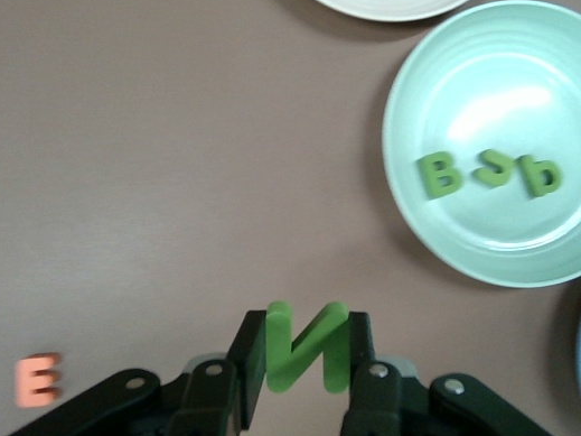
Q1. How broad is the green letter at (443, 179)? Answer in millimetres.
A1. The green letter at (443, 179) is roughly 23 mm across.

